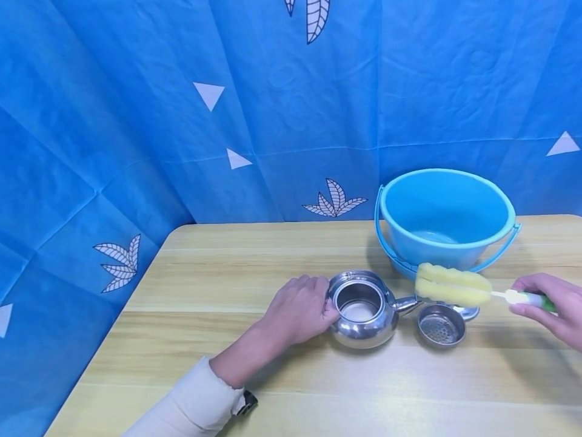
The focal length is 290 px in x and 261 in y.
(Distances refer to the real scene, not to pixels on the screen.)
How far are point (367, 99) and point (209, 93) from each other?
26.9cm

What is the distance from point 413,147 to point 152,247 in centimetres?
65.1

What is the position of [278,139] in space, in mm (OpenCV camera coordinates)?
(-22, -168, 555)

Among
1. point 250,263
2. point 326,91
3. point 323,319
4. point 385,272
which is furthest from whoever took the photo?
point 250,263

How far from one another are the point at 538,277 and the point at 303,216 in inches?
19.18

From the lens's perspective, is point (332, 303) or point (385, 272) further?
point (385, 272)

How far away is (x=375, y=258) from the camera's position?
0.60 meters

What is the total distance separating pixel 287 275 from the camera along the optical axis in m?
0.62

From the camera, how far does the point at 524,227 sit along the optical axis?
55.6 centimetres

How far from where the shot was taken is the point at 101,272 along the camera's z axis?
62.3 centimetres

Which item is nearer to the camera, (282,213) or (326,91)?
(326,91)

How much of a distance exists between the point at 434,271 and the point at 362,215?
316 millimetres

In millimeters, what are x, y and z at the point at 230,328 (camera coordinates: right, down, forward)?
(-113, 229, 556)

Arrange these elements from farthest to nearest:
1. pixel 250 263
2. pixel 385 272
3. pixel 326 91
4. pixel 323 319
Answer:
pixel 250 263
pixel 385 272
pixel 326 91
pixel 323 319

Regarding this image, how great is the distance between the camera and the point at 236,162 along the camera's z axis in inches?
24.06

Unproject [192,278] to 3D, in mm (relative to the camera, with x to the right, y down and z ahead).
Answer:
(-212, 146, 654)

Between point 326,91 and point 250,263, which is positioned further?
point 250,263

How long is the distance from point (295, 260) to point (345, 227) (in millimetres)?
156

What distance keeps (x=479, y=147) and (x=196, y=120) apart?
530 millimetres

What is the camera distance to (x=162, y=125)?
1.861 ft

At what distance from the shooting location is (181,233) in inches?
30.69

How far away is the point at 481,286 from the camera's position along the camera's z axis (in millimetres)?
360

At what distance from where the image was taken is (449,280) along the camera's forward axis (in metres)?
0.37
